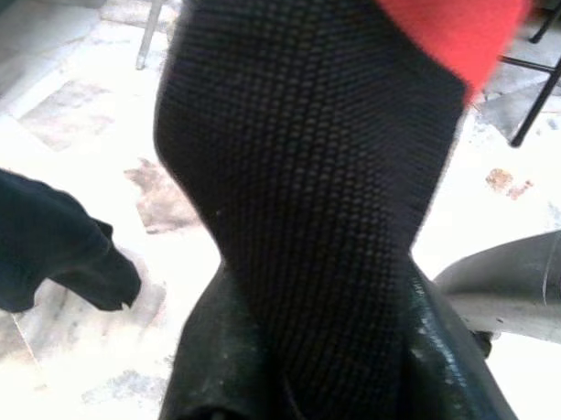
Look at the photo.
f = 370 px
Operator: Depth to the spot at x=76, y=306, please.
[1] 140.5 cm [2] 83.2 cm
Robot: 2
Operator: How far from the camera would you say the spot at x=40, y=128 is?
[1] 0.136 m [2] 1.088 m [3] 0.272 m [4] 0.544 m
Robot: 2
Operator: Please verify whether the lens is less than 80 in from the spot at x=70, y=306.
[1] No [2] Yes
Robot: 2
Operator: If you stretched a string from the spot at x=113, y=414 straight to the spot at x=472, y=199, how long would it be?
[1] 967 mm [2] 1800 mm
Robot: 1
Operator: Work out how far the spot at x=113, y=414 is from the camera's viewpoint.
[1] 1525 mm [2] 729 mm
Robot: 2
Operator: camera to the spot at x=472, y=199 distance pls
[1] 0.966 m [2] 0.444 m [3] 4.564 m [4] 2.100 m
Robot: 1
